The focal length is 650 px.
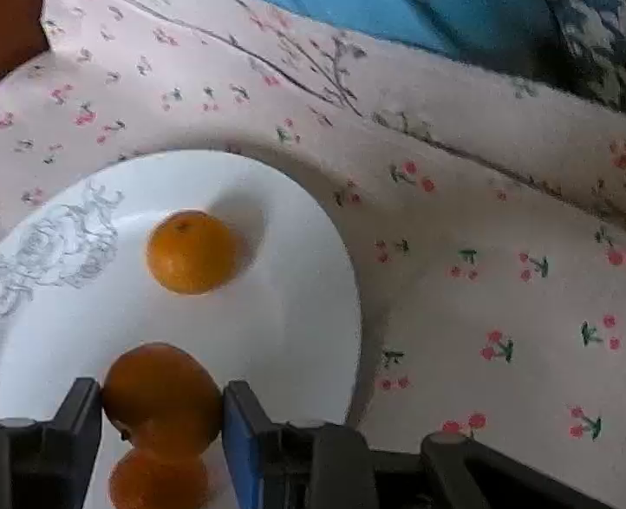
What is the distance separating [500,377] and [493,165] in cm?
7.0

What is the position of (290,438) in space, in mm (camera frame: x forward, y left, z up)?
(103, 3, -30)

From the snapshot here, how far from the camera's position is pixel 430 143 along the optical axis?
0.220m

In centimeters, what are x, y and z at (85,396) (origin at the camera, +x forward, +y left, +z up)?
(11.8, 4.4, -2.8)

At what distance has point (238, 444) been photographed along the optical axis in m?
0.114

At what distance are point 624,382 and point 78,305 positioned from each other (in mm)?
229

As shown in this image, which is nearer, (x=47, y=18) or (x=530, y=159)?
(x=530, y=159)

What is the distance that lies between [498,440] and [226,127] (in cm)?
19.7

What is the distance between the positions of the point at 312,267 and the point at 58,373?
4.78 inches

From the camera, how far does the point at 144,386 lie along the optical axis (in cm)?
13.0

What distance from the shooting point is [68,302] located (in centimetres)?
28.4

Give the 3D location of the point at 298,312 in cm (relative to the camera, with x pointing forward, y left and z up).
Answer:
(23.8, 0.5, -2.1)

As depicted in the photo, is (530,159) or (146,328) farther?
(146,328)

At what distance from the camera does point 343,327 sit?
0.225 metres

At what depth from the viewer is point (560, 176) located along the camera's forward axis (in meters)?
0.194

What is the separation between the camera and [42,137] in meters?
0.365

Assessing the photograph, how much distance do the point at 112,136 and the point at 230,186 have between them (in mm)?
106

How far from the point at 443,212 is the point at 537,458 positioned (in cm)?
9.4

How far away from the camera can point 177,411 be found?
0.130 meters

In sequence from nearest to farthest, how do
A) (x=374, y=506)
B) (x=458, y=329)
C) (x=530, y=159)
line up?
(x=374, y=506) < (x=530, y=159) < (x=458, y=329)

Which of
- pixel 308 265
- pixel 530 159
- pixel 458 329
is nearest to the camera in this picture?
pixel 530 159

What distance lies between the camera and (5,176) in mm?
357
